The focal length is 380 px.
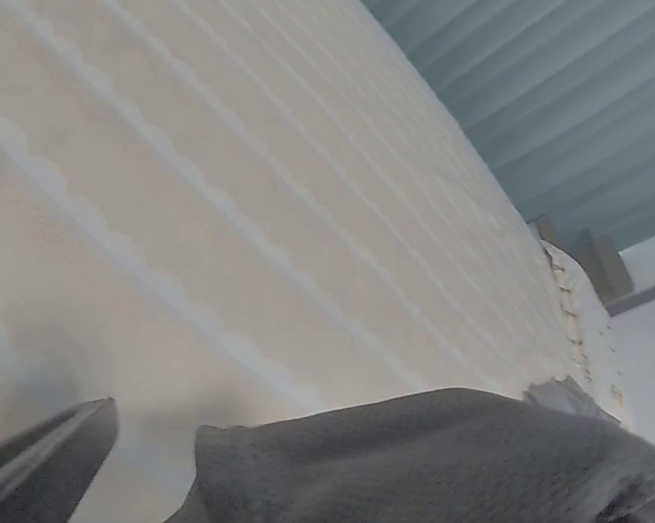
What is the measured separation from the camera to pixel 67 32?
7.52 inches

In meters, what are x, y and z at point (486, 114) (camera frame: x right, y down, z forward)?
(0.613, -0.541, 1.343)

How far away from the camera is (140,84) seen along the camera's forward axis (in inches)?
8.93

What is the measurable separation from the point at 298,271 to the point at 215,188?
0.08 m

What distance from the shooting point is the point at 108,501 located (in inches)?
5.26

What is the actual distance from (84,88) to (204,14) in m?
0.19

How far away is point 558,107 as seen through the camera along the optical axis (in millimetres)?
1256

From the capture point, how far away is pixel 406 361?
34.5cm

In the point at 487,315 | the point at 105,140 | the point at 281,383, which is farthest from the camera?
the point at 487,315

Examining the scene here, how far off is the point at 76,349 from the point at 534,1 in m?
1.50

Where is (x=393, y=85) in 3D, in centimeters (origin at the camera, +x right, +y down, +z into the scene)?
(13.7, -34.5, 71.2)

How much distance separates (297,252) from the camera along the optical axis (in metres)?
0.29

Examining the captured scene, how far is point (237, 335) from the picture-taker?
21.9 centimetres

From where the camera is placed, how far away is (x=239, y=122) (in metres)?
0.29

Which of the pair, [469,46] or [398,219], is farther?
[469,46]

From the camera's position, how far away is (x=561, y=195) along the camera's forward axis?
149.2 cm

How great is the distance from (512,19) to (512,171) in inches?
23.44

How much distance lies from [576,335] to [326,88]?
1.02 meters

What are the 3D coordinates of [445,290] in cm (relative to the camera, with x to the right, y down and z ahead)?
(14.6, 3.7, 47.1)

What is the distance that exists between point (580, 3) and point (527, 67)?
29.5 centimetres

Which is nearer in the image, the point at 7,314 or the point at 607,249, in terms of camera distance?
the point at 7,314

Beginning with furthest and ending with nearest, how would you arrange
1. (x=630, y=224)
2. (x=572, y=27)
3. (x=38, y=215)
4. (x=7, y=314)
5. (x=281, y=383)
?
(x=630, y=224)
(x=572, y=27)
(x=281, y=383)
(x=38, y=215)
(x=7, y=314)

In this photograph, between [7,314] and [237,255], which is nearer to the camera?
[7,314]
